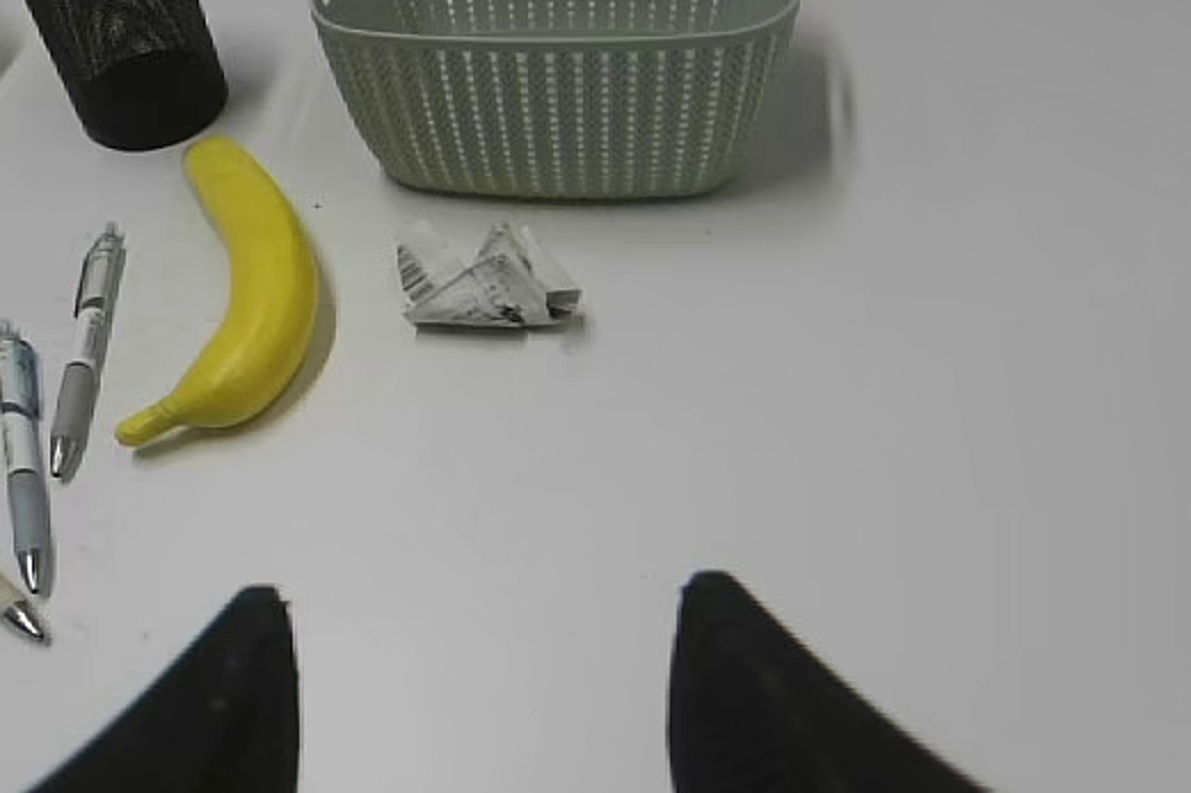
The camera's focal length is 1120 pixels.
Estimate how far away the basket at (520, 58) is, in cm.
46.1
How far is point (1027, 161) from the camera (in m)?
0.499
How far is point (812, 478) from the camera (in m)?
0.405
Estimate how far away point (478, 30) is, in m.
0.589
